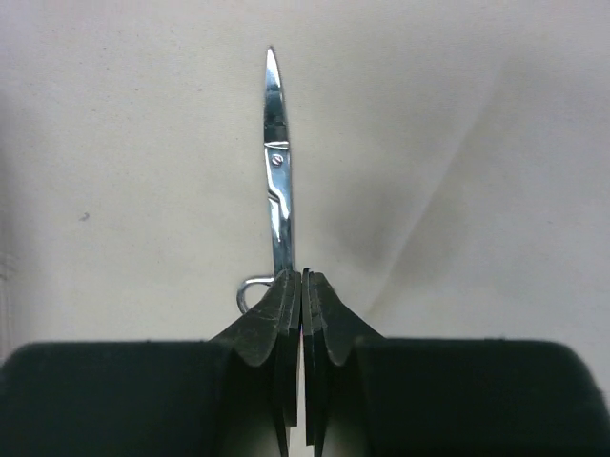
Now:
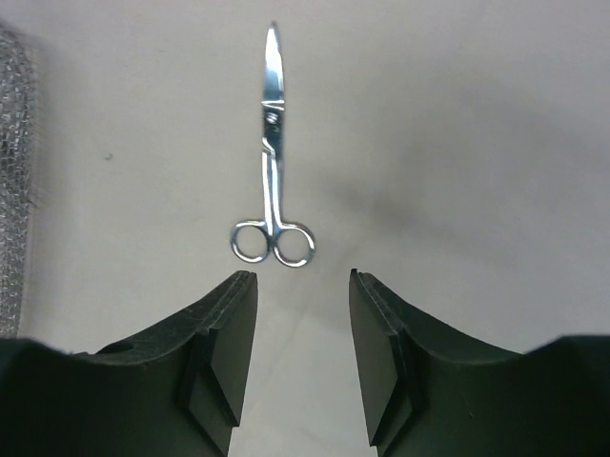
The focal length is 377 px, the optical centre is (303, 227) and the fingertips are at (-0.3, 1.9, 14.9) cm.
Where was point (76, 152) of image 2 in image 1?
[45, 214]
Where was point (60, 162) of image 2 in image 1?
[27, 225]
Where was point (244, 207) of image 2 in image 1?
[249, 264]
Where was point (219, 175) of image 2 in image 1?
[217, 230]
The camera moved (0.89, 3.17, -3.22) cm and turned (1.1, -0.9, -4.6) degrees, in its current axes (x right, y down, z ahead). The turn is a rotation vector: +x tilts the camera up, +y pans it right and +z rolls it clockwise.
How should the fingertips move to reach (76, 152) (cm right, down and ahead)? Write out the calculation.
Same point in image 1: (45, 214)
Lens distortion: small
Corrected for the turn = (45, 214) rotated by (-1.1, 0.9, 4.6) degrees = (55, 201)
Parallax in y = 201 - 152 = 49 px
Pixels from centre = 201 - 227 = -26 px
Depth = (focal length × move down - pixels from centre × move ahead) / parallax = (377 × 3.17 - (-26) × (-3.22)) / 49 = (1195.09 - 83.72) / 49 = 1111.37 / 49 = 22.7 cm
Right of the camera = (x - centre x) × depth / focal length = (76 - 303) × 22.7 / 377 = -13.7 cm
Down from the camera = (y - centre y) × depth / focal length = (152 - 227) × 22.7 / 377 = -4.5 cm
From the fingertips = (right, down, depth) - fingertips = (-13.7, -4.5, 22.7) - (-0.3, 1.9, 14.9) = (-13.4, -6.4, 7.8) cm
If I closed now, would that point be between the fingertips? no
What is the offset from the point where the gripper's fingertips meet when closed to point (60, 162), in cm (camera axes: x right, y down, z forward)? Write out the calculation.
Same point in image 1: (27, 225)
Lens distortion: small
Corrected for the turn = (27, 225) rotated by (-1.1, 0.9, 4.6) degrees = (37, 211)
Parallax in y = 211 - 162 = 49 px
Pixels from centre = 211 - 227 = -16 px
Depth = (focal length × move down - pixels from centre × move ahead) / parallax = (377 × 3.17 - (-16) × (-3.22)) / 49 = (1195.09 - 51.52) / 49 = 1143.57 / 49 = 23.3 cm
Right of the camera ≈ -15.2 cm
Down from the camera ≈ -4.1 cm
From the fingertips = (right, down, depth) - fingertips = (-15.2, -4.1, 23.3) - (-0.3, 1.9, 14.9) = (-14.9, -6.0, 8.4) cm
If I closed now, would that point be between the fingertips? no
